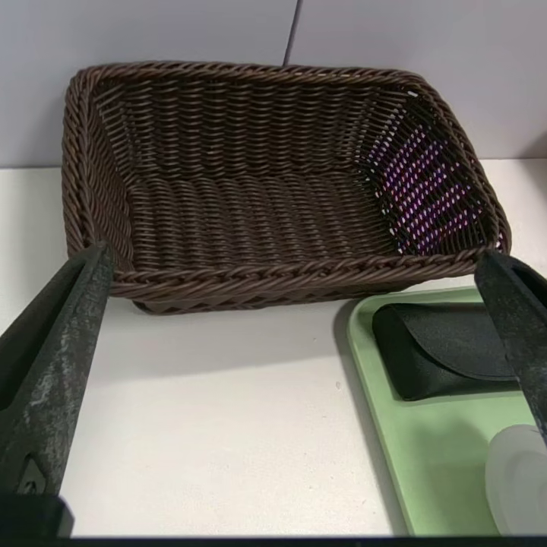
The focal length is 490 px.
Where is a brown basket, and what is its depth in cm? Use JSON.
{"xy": [270, 280], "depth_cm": 29.0}
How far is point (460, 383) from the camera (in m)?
0.36
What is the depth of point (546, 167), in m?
0.55
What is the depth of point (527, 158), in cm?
55.5
